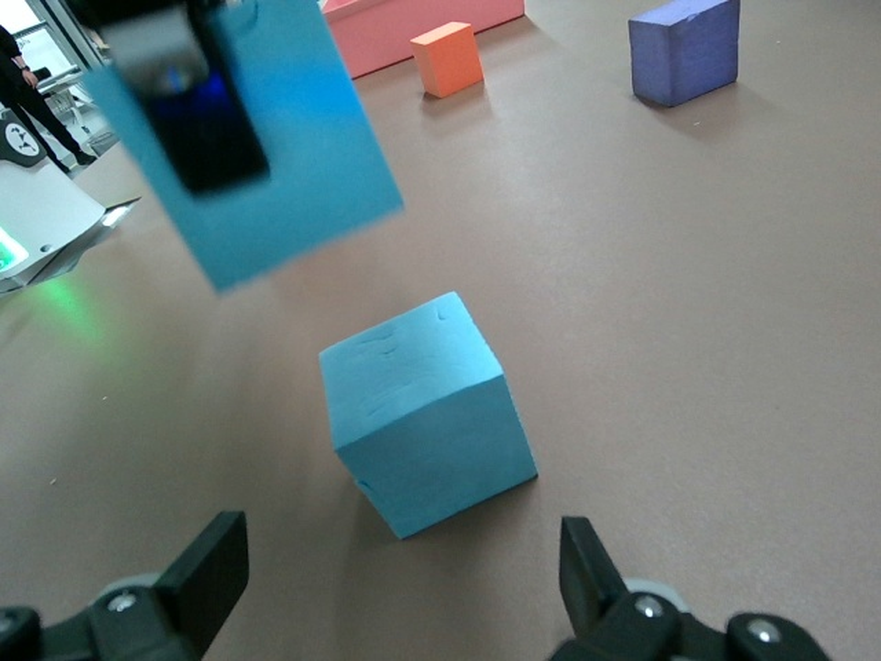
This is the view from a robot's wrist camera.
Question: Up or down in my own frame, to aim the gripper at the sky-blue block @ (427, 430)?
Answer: up

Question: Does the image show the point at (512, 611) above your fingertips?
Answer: no

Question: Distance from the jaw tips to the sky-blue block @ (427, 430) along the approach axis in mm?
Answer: 23

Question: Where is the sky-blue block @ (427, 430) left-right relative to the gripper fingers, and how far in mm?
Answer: right: 5

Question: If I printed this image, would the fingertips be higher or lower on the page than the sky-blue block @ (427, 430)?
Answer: lower

